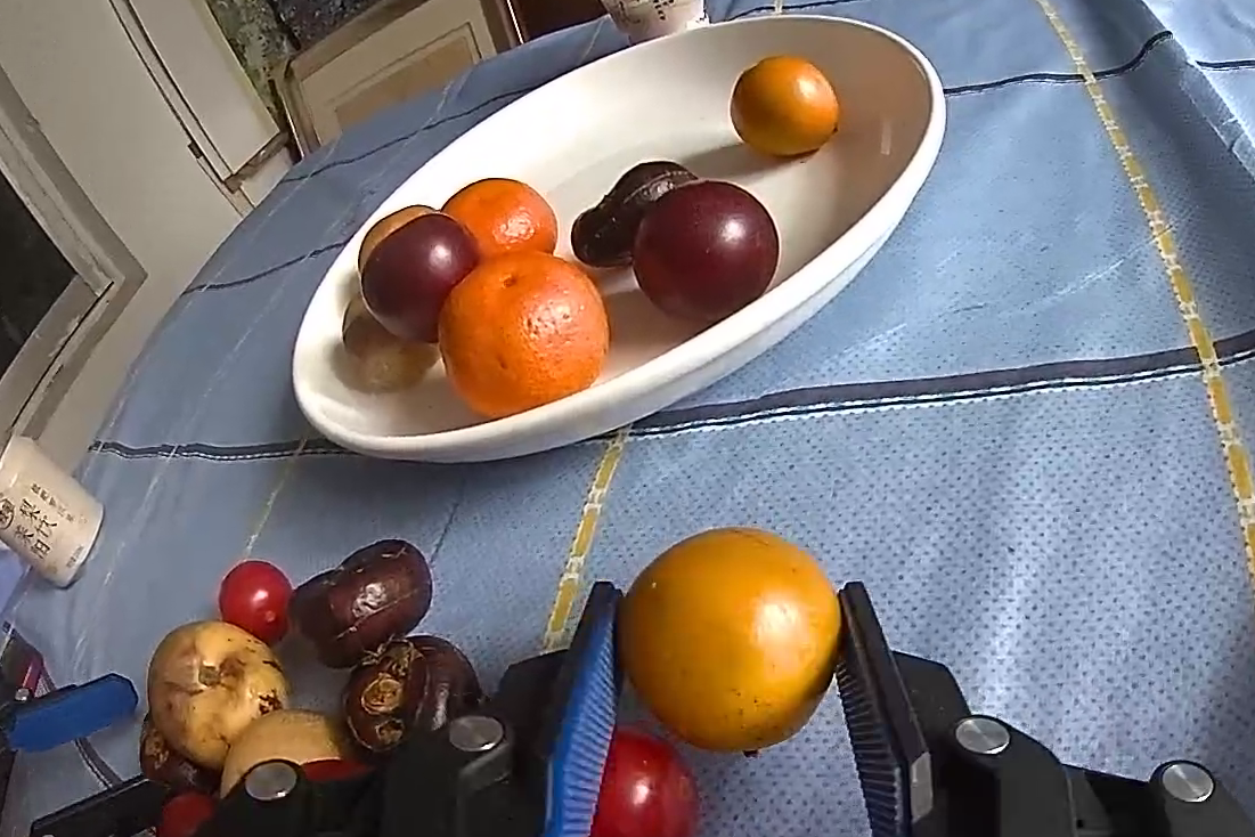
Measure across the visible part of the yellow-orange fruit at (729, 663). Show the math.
Actual size ≈ 3.7 cm
Opposite edges: (726, 752), (734, 527)
Size in pixels = √((734 − 726)² + (752 − 527)²) = 225 px
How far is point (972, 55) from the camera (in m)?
0.280
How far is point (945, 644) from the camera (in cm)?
12.9
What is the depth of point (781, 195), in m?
0.235
